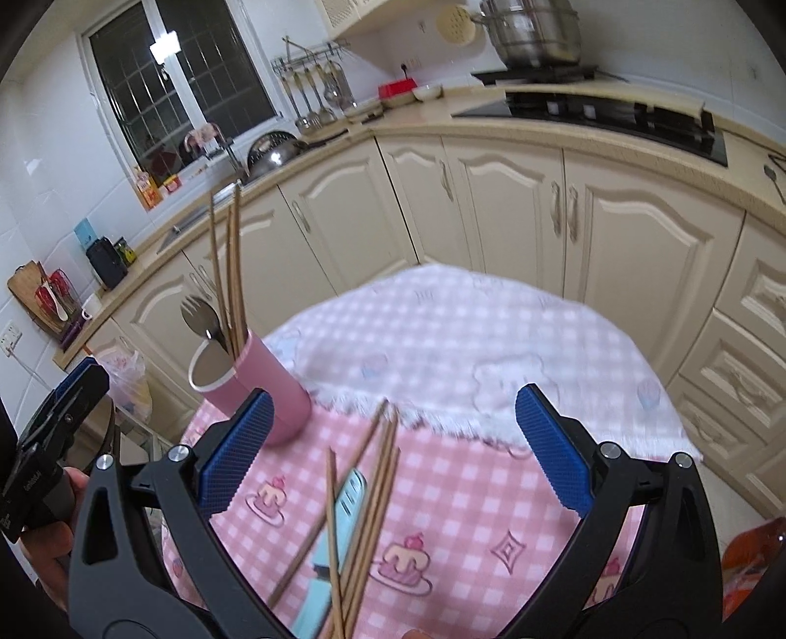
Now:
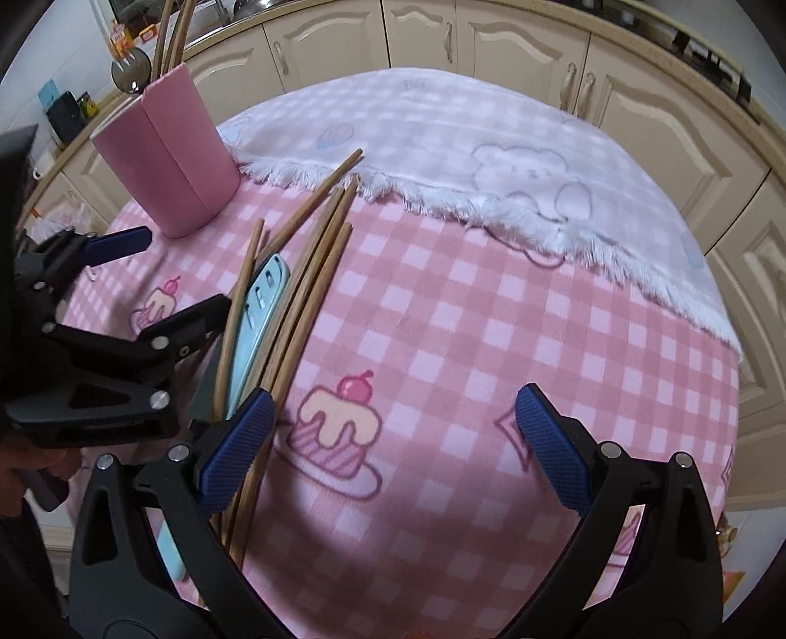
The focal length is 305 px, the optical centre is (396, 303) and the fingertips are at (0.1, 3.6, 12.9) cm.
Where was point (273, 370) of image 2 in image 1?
[366, 538]
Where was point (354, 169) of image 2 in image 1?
[393, 401]
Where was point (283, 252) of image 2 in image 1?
[358, 467]
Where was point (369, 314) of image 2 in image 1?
[417, 503]
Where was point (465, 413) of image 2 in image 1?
[474, 548]
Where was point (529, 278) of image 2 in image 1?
[510, 467]
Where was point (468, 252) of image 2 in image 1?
[472, 458]
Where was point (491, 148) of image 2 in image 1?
[486, 364]
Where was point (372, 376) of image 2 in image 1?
[422, 535]
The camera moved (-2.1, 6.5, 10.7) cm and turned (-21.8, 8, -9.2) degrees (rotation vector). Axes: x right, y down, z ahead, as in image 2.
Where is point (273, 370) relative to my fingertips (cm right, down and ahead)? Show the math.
In image 1: (366, 538)
Lens distortion: too large to triangulate
Depth by eye ~ 12.3 cm
Right of the camera ~ -5.4 cm
Down from the camera ~ 3.0 cm
From the fingertips = (right, down, depth) - fingertips = (-5.4, 3.0, 12.3) - (0.1, 3.6, 12.9) = (-5.5, -0.6, -0.6) cm
Would closing now pinch that exact spot? no
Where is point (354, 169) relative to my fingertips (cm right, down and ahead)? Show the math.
In image 1: (393, 401)
Lens distortion: too large to triangulate
Depth by eye ~ 18.0 cm
Right of the camera ~ -2.7 cm
Down from the camera ~ -8.5 cm
From the fingertips = (right, down, depth) - fingertips = (-2.7, -8.5, 18.0) - (0.1, 3.6, 12.9) = (-2.8, -12.1, 5.1) cm
Would closing now pinch that exact spot? no
